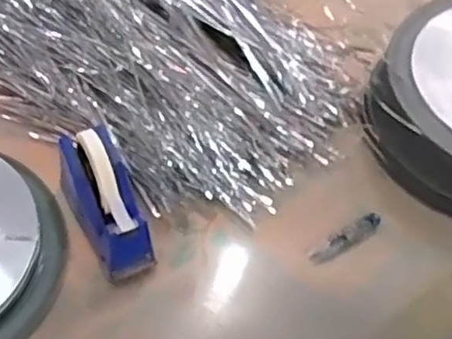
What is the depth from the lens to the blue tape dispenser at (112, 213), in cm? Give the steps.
Edges: (77, 133), (135, 275)
True span parallel to the image plane ≈ 17.4 cm
Span in the image = √((135 - 77)² + (275 - 133)²) = 153 px
Focal length ≈ 620 px
Depth = focal length × true span / span in the image = 620 × 17.4 / 153 = 70.5 cm
